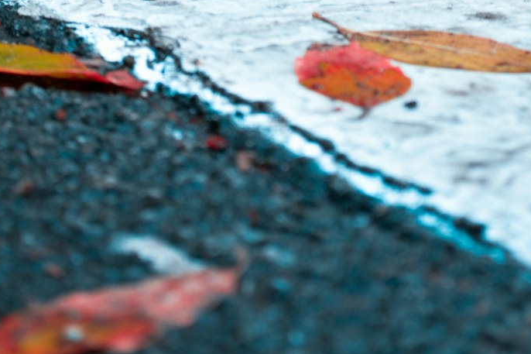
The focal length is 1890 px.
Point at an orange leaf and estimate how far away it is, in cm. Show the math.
Position in the image: (351, 74)
Edges: (295, 62), (409, 87)
Size in pixels = sqrt((409 - 295)^2 + (87 - 62)^2) = 117 px
Actual size: about 4.1 cm
Distance from the camera = focal length * actual size / size in pixels = 1890 * 4.1 / 117 = 66.2 cm
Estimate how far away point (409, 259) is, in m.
0.582
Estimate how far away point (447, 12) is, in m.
0.716
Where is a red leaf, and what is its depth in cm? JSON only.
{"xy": [102, 319], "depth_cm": 55.6}
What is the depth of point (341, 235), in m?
0.593
